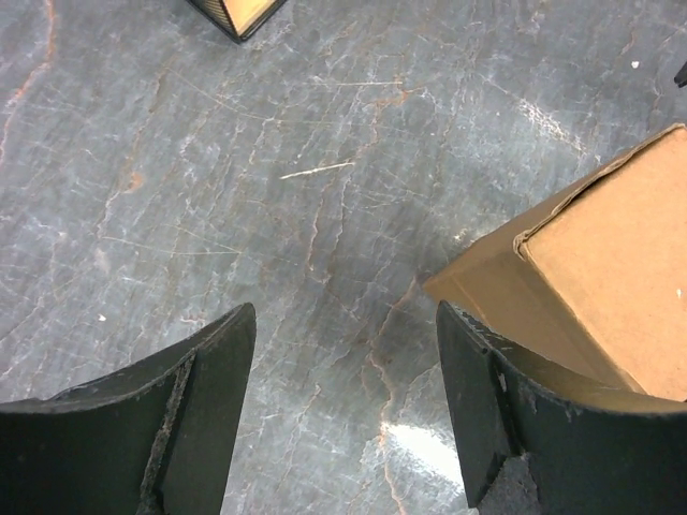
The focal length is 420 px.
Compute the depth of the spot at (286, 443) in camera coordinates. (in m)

approx. 0.351m

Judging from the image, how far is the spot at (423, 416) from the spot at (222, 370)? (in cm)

approx. 27.0cm

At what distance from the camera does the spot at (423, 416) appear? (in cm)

approx. 35.0cm

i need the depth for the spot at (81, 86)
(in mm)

approx. 399mm

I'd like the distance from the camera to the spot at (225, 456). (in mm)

approx. 122mm

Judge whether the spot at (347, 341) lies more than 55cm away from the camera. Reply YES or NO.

NO

